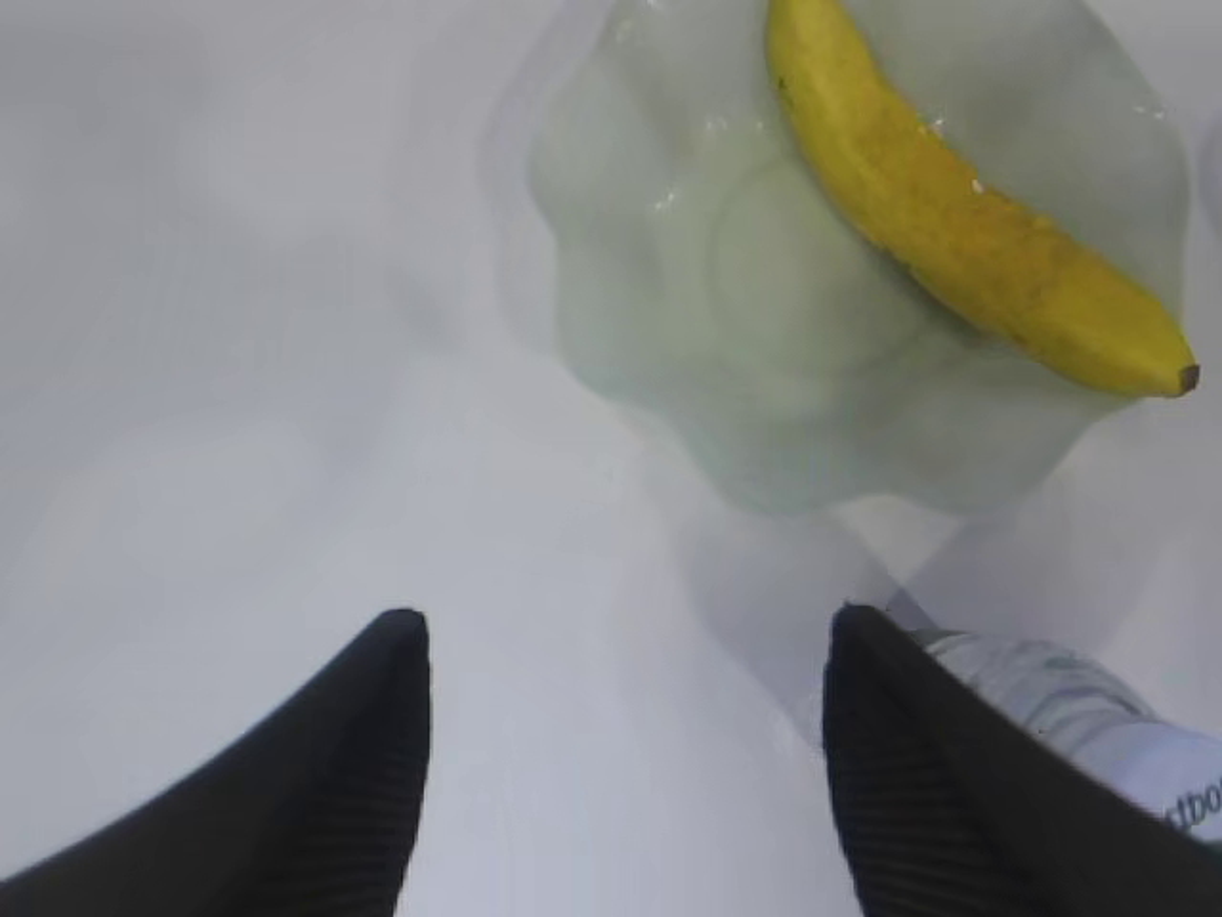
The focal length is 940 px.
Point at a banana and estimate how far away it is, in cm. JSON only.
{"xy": [995, 258], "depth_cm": 31.7}
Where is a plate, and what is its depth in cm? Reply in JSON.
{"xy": [722, 306], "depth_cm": 35.8}
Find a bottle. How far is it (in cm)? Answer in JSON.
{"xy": [1131, 734], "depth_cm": 17.3}
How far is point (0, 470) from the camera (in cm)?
35.6
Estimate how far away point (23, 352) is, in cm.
36.5
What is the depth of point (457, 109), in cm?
38.0
